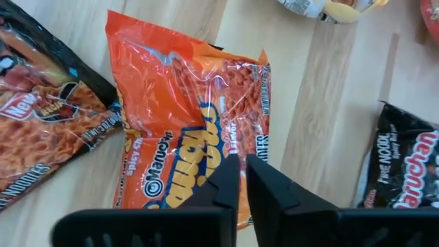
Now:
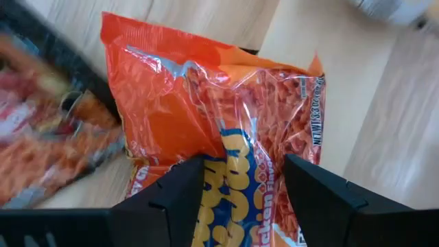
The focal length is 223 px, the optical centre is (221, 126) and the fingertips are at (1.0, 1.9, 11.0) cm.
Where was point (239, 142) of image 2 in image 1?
[212, 112]
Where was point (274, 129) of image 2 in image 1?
[236, 103]
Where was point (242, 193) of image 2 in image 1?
[216, 147]
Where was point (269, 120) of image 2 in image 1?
[233, 97]
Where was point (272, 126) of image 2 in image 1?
[235, 101]
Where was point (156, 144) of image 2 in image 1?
[150, 117]
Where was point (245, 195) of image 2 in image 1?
[217, 149]
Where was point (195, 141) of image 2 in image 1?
[179, 115]
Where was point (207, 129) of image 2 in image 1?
[188, 105]
